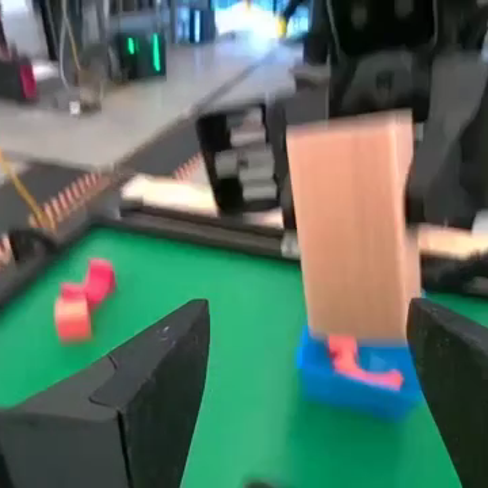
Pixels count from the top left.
1. Could you estimate how far the block located at (x=353, y=224) is from the fingertips of the gripper?
A: 1.2 in
B: 0.4 in
C: 0.2 in
D: 0.7 in
A: 1.2 in
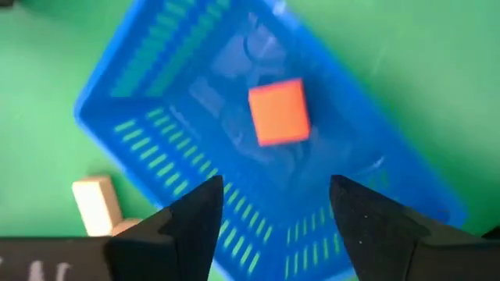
2. Could you estimate how far the blue basket located at (x=157, y=117) is from the fingertips of the gripper?
A: 2.3 in
B: 7.5 in
C: 1.3 in
D: 4.2 in
D: 4.2 in
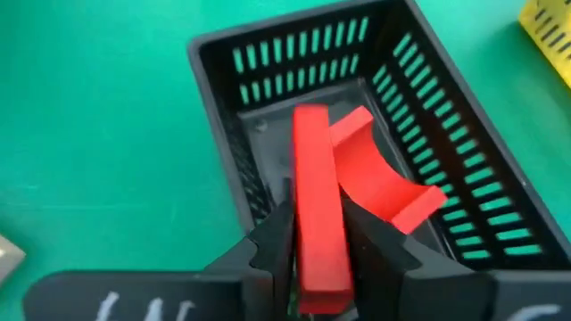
3. Could you estimate how far the red bar located at (x=318, y=224) is from the fingertips of the gripper?
0.8 in
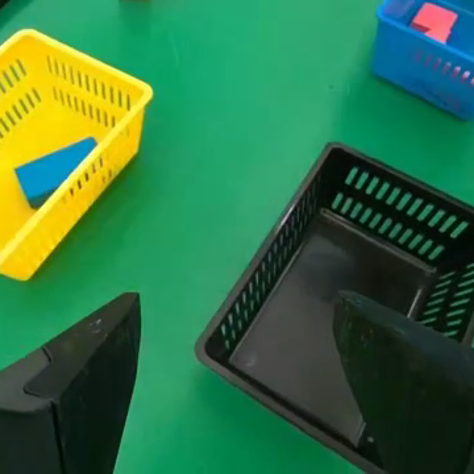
4. Could you estimate how far the red block located at (x=433, y=20) is from the fingertips of the gripper?
A: 21.2 in
B: 14.6 in
B: 14.6 in
